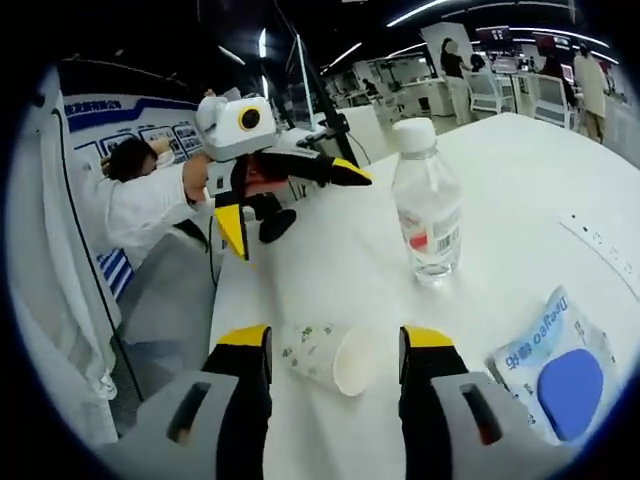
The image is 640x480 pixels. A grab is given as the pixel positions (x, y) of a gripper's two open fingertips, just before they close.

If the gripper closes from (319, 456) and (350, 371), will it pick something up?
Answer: No

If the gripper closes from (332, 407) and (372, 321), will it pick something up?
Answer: Yes

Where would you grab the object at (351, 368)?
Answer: [[302, 388], [333, 319]]

